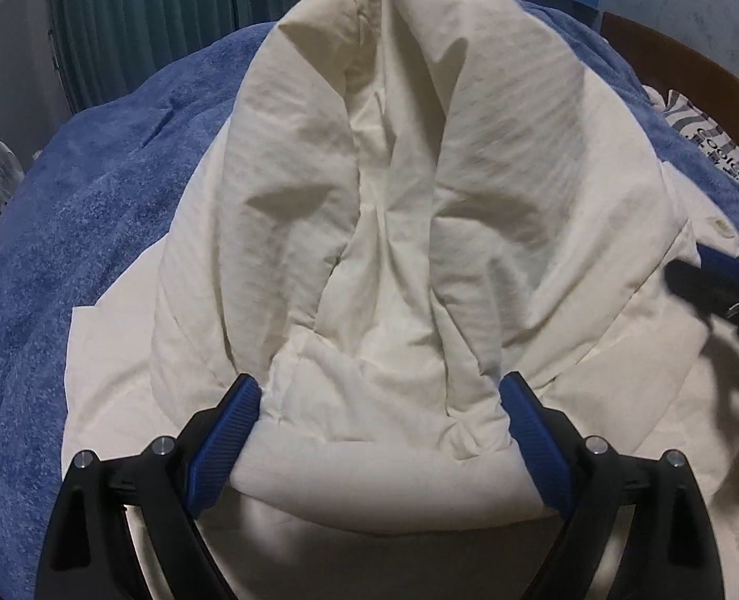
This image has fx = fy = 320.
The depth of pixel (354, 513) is 8.3 centimeters.
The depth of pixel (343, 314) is 11.6 centimeters.
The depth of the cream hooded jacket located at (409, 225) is 11.9 centimeters.
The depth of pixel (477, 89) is 8.5 centimeters.
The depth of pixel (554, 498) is 6.0 centimeters.
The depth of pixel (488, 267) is 9.8 centimeters.
